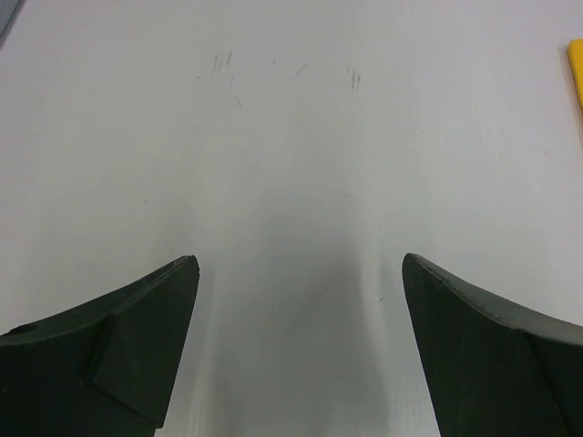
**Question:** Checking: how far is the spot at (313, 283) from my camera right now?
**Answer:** The z-distance from the camera to the spot at (313, 283) is 19 cm.

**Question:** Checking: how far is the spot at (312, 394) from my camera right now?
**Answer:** The z-distance from the camera to the spot at (312, 394) is 16 cm.

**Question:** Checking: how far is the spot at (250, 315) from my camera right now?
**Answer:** The z-distance from the camera to the spot at (250, 315) is 18 cm.

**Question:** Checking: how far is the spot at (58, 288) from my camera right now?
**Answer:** The z-distance from the camera to the spot at (58, 288) is 19 cm.

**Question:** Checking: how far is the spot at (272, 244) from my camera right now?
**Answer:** The z-distance from the camera to the spot at (272, 244) is 19 cm.

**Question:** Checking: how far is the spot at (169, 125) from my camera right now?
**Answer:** The z-distance from the camera to the spot at (169, 125) is 23 cm.

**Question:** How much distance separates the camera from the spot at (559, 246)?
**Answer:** The estimated depth of the spot at (559, 246) from the camera is 19 cm.

